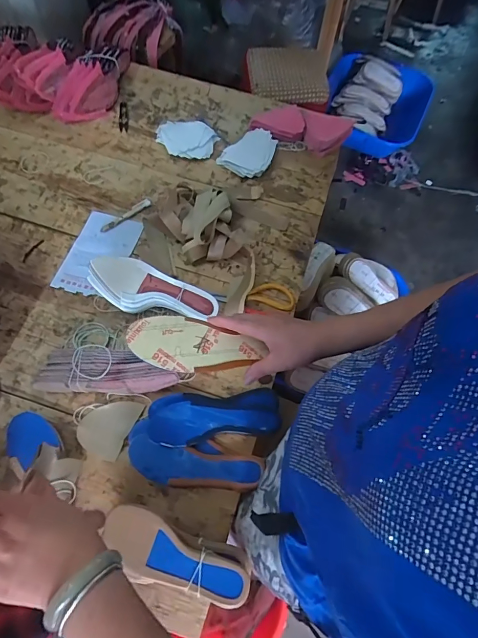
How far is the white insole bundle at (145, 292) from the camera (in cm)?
74.4
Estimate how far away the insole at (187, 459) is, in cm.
67.6
